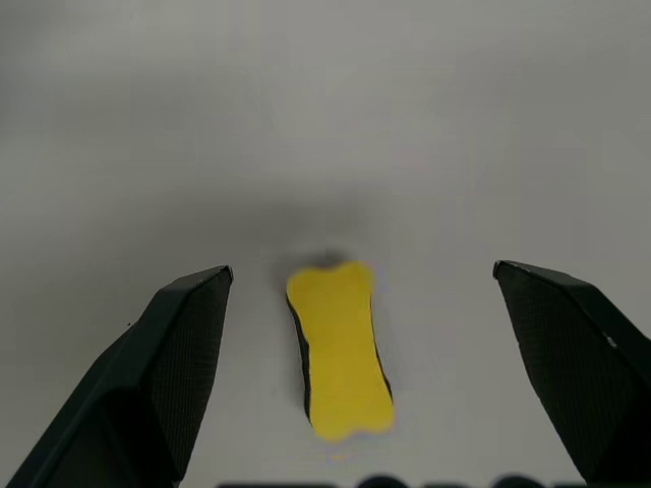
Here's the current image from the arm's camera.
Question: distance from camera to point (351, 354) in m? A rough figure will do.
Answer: Estimated at 0.16 m.

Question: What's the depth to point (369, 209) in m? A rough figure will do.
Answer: 0.20 m.

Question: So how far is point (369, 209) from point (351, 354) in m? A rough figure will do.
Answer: Looks like 0.07 m.

